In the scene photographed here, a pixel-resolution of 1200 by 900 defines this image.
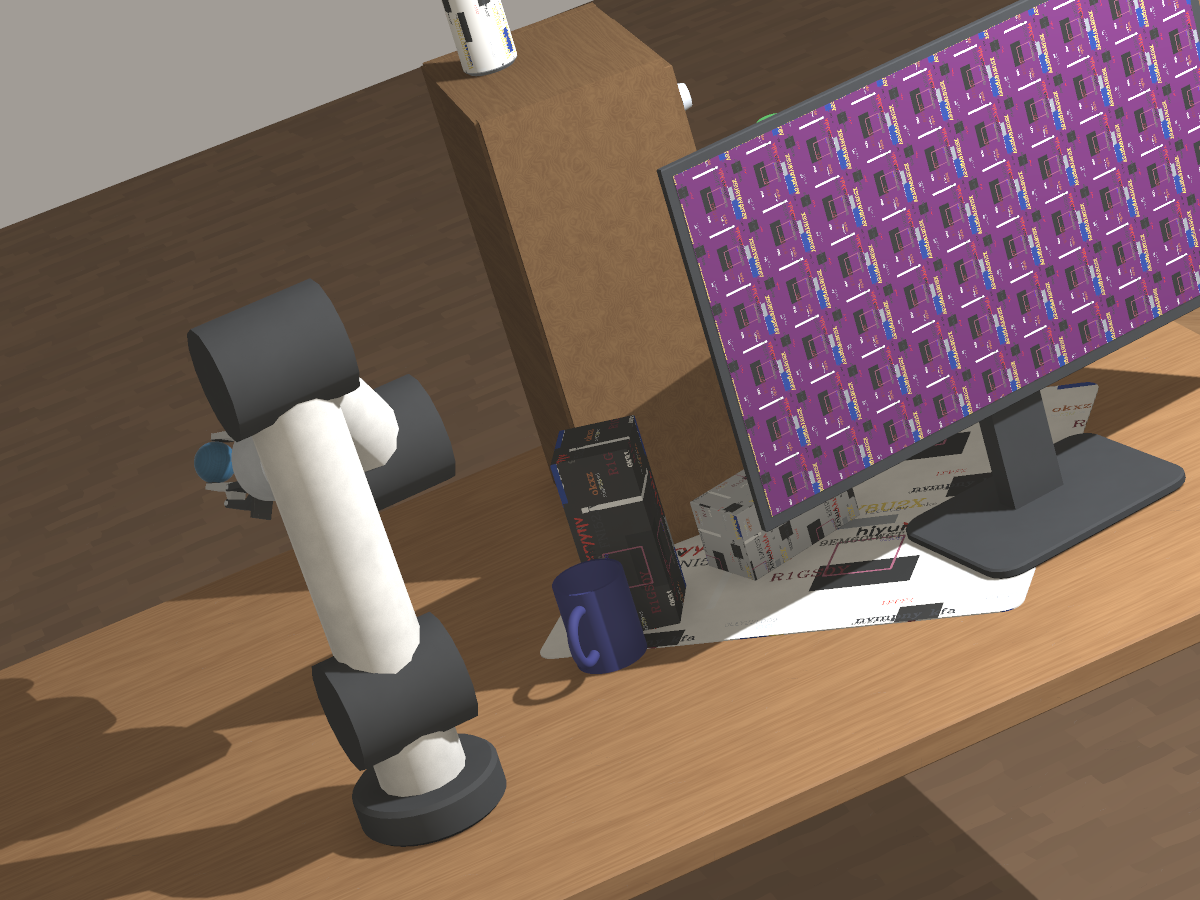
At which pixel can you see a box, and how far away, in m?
(620, 513), 2.951 m

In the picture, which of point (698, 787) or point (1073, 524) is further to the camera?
point (1073, 524)

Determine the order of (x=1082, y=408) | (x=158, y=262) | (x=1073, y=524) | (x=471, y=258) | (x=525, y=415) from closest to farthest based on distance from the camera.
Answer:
(x=1073, y=524) < (x=1082, y=408) < (x=525, y=415) < (x=471, y=258) < (x=158, y=262)

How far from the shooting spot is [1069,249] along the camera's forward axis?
293.5cm

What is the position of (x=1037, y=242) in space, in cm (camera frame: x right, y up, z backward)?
(38.8, 18.4, -291.6)

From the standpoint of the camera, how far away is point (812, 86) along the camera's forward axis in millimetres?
6692

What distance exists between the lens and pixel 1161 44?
2930 millimetres

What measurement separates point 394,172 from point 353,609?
4317 mm

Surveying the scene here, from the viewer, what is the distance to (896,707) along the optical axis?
9.015ft

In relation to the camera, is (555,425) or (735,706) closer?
(735,706)

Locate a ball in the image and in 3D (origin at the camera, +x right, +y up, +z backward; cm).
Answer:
[214,462], at (-35.8, -1.2, -306.1)

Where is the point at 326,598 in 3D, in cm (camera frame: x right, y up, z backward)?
(-22.5, -12.2, -270.6)

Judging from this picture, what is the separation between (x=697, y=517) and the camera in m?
3.06

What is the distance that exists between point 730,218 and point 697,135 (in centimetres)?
388.5

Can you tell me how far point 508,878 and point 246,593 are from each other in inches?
29.12

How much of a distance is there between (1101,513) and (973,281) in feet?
0.79

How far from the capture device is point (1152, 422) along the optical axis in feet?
10.16

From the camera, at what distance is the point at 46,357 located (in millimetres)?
6513

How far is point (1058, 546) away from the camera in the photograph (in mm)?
2905
